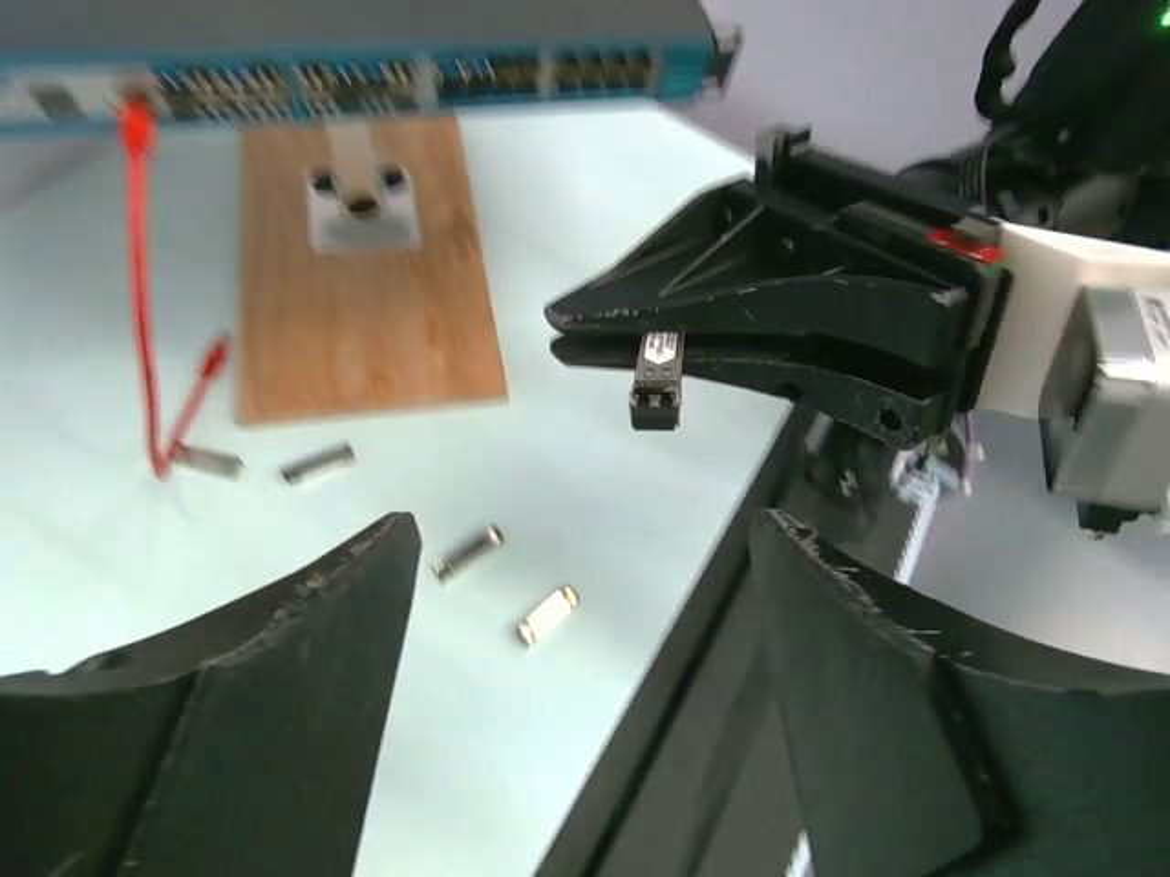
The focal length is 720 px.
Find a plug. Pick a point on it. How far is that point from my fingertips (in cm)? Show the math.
Where the fingertips would meet: pixel (582, 528), depth ≈ 14.9 cm
Plug: pixel (659, 382), depth ≈ 20.7 cm
Forward = object depth - fingertip depth = 20.7 - 14.9 = 5.8 cm
Right of the fingertips ≈ 2.1 cm
Down from the fingertips ≈ -3.5 cm
Total distance = √(forward² + right² + down²) = √(5.8² + 2.1² + (-3.5)²) = 7.1 cm
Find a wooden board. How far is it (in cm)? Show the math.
Pixel: (366, 311)
Edge pixels: (243, 277), (482, 263)
Size in the image = √((482 - 243)² + (277 - 263)²) = 239 px
Real size ≈ 21.4 cm
Depth = focal length × real size / size in the image = 720 × 21.4 / 239 = 64.5 cm
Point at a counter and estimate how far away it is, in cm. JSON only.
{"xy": [604, 521], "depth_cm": 60.2}
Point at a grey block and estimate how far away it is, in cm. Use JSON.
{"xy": [361, 201], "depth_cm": 62.3}
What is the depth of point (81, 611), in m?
0.500
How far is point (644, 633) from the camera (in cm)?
56.7
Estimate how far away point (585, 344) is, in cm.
23.7
